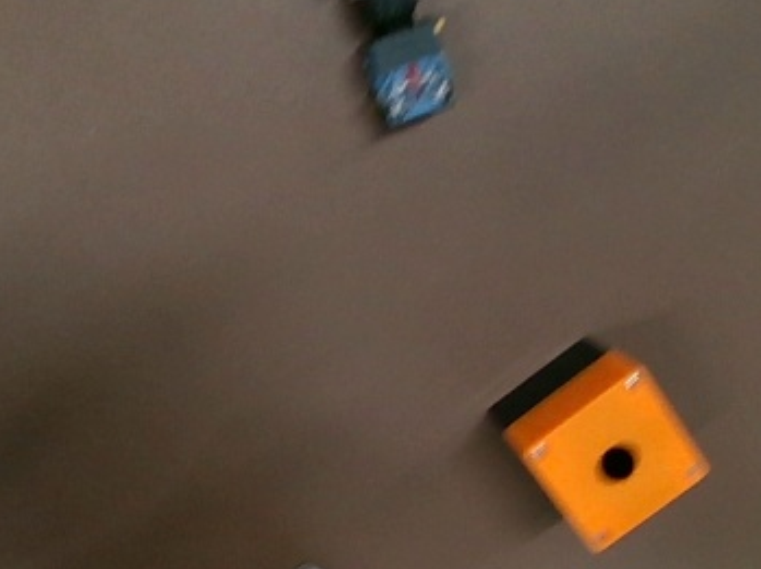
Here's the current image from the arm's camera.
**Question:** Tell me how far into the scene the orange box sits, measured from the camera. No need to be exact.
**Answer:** 0.43 metres

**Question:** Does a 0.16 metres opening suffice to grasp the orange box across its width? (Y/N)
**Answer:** Y

